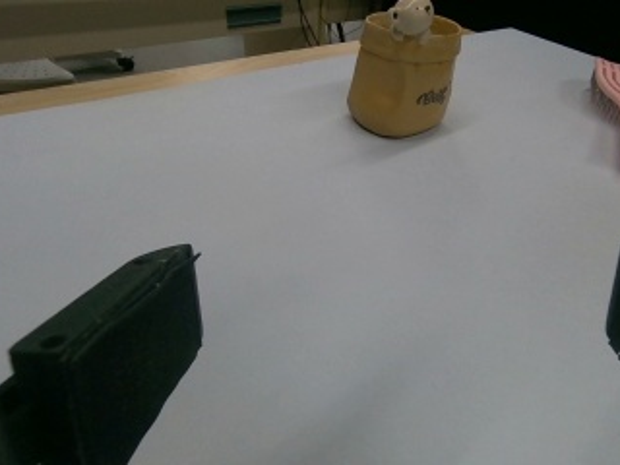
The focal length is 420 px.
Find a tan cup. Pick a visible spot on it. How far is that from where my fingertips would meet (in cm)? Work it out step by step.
Where the fingertips would meet: pixel (394, 260), depth ≈ 11.4 cm
Tan cup: pixel (402, 72), depth ≈ 30.3 cm
Forward = object depth - fingertip depth = 30.3 - 11.4 = 18.9 cm
Right of the fingertips ≈ 2.1 cm
Down from the fingertips ≈ -12.3 cm
Distance = √(forward² + right² + down²) = √(18.9² + 2.1² + (-12.3)²) = 22.6 cm
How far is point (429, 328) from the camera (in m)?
0.197
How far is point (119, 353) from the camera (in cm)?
6.6
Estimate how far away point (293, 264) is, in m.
0.220
